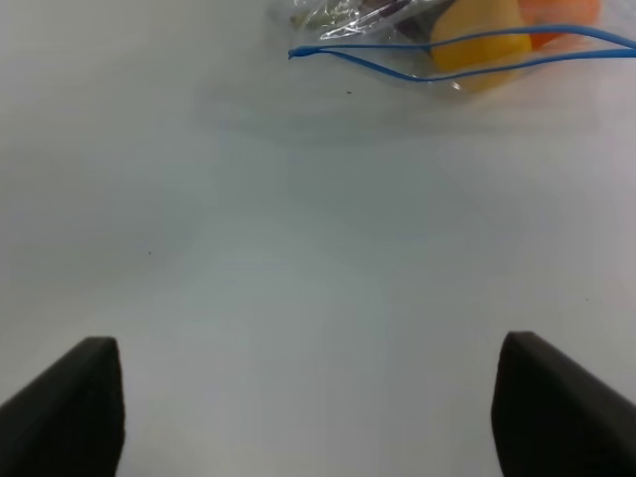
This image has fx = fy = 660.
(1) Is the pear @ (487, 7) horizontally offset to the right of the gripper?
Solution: yes
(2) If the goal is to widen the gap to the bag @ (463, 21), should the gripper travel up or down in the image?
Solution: down
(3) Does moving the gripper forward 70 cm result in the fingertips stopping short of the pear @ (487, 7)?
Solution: no
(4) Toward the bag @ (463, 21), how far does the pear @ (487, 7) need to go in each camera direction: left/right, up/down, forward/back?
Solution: 1.5 cm left; 0.7 cm down; 0.8 cm forward
